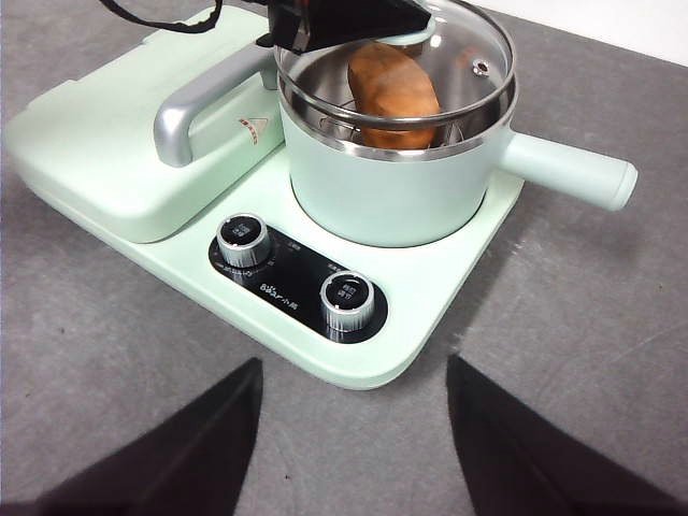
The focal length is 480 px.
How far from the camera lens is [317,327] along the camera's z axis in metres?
0.301

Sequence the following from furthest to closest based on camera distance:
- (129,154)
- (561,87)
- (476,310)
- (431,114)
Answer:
(561,87)
(476,310)
(129,154)
(431,114)

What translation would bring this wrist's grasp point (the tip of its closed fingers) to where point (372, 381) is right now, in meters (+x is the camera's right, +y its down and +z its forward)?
(0.011, 0.045, 0.166)

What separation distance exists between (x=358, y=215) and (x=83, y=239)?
252mm

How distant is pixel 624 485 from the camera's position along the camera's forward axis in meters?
0.069

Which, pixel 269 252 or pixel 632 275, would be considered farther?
pixel 632 275

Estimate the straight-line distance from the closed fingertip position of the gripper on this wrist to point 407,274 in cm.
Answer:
21.0

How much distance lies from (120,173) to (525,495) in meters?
0.331

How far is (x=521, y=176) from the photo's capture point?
12.79 inches

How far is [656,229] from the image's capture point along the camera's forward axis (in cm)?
43.0

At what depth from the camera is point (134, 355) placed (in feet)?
1.152

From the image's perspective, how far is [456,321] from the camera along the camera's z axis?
37.1 cm

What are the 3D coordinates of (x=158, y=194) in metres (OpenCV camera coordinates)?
(-0.130, -0.042, 0.326)

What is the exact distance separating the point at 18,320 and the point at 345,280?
258 millimetres

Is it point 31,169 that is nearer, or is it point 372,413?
point 372,413

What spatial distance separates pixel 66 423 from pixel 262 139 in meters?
0.242

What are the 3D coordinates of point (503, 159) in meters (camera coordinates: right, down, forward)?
(0.099, -0.064, 0.319)

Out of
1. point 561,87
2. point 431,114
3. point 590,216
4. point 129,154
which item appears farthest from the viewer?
point 561,87

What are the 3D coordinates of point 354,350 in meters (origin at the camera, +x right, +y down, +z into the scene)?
(0.001, 0.057, 0.293)

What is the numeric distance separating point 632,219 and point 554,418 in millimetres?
215

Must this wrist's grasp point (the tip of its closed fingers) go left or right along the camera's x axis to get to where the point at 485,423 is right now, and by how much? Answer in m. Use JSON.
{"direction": "right", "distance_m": 0.024}

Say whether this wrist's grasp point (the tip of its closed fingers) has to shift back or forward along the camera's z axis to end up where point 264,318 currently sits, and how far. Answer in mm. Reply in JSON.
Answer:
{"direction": "forward", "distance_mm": 184}

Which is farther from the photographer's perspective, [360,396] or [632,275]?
[632,275]

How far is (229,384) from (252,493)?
226 mm

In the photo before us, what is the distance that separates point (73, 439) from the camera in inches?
12.37

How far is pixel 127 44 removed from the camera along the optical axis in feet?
1.994

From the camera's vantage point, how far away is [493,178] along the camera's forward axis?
38.3 centimetres
